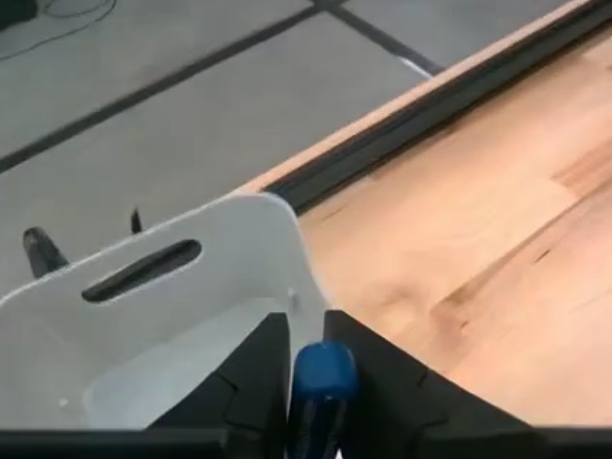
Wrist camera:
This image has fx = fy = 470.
Are the camera and point (x=544, y=353) separated by more than 100 millimeters?
Answer: yep
Of the white bin seen at (x=147, y=339) and the dark-blue razor seen at (x=310, y=411), which has the smaller depth? Answer in a sentence.
Answer: That's the dark-blue razor.
What's the camera's distance to point (x=542, y=273)? Tell me briefly.
Answer: About 269 millimeters.
Report the depth value at point (x=259, y=119). Tell me briefly.
Answer: Estimated at 1637 millimeters.
Could you estimate how far point (x=359, y=408) is from the camera? Answer in a sentence.
Answer: Point (x=359, y=408) sits about 77 millimeters away.
